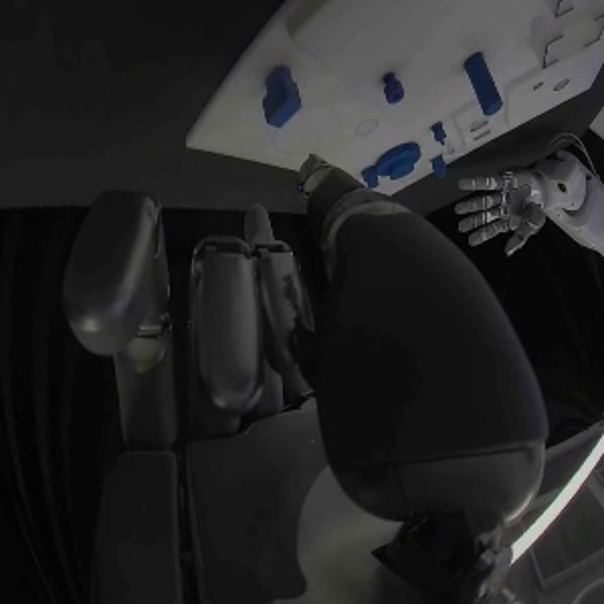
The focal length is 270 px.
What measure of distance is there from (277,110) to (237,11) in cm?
5.1

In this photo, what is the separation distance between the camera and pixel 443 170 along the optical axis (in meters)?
0.349

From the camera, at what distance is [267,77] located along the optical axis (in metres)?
0.143

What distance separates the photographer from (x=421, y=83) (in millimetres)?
162

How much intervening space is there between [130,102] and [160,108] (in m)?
0.021

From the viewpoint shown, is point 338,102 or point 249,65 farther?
point 338,102

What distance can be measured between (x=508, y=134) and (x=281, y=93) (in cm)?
41.7

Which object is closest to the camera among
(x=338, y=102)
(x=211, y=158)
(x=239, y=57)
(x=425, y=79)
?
(x=239, y=57)

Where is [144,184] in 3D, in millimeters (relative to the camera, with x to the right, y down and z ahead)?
(-150, -82, 220)

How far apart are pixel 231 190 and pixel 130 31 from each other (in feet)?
0.659

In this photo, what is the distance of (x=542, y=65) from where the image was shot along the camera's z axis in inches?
5.36

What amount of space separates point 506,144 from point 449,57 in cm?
37.3

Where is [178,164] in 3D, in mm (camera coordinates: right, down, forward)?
(-111, -93, 212)

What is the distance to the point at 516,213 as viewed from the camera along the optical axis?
1.295 ft

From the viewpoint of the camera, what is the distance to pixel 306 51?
11.6 cm

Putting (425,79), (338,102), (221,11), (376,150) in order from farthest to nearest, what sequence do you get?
(376,150) > (338,102) > (425,79) > (221,11)

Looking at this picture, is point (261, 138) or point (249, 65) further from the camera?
point (261, 138)

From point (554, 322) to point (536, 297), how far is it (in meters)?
0.126

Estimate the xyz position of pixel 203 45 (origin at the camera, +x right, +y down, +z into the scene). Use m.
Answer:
(-0.058, -0.110, 0.115)

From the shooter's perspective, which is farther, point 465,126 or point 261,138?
point 465,126

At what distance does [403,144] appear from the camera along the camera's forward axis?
11.16 inches

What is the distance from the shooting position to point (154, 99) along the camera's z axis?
138mm

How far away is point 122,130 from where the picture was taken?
15.0 centimetres
